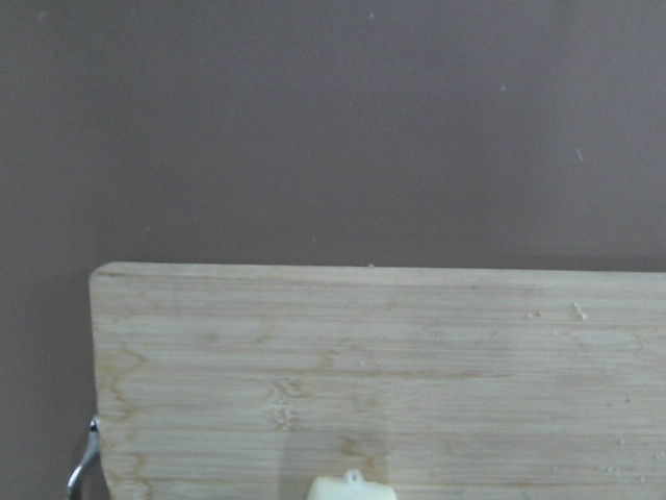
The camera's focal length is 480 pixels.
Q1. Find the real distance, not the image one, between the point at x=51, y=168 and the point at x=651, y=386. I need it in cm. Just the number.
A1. 25.3

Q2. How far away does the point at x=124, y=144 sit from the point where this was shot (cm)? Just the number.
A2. 18.8

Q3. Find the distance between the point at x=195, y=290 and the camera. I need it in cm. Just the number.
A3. 18.0

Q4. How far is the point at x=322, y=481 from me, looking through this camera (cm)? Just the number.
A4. 19.0

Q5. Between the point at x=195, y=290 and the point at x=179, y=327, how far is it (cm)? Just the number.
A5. 1.6

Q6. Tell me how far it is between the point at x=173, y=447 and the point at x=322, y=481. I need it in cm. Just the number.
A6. 6.0

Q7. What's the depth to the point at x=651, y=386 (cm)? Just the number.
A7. 19.1

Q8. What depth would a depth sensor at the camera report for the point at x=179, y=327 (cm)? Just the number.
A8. 18.2

